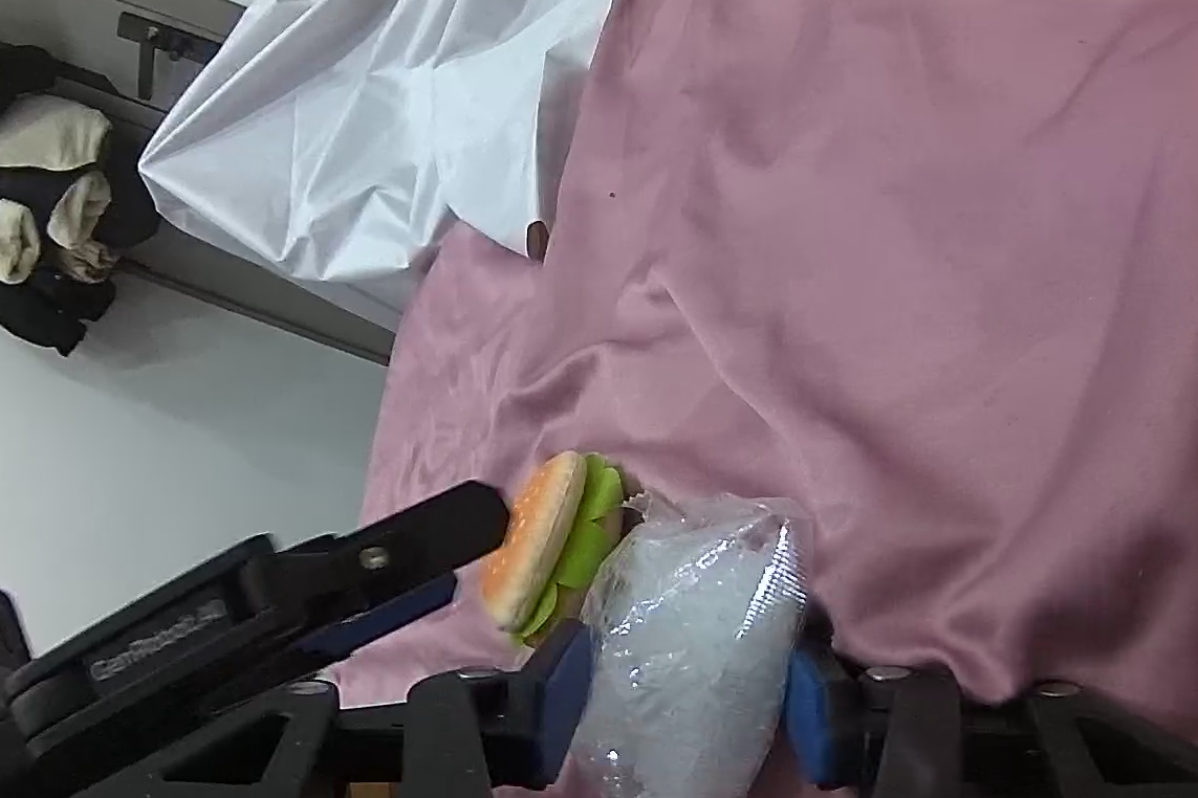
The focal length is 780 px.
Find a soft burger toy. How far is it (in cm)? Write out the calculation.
Location: (567, 513)
Edges: (506, 630), (600, 456)
Span in the image = sqrt((600 - 506)^2 + (630 - 456)^2) = 198 px
Physical span ≈ 5.9 cm
Depth = focal length * physical span / span in the image = 780 * 5.9 / 198 = 23.2 cm
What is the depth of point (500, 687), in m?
0.095
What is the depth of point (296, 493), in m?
1.488
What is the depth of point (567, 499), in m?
0.220
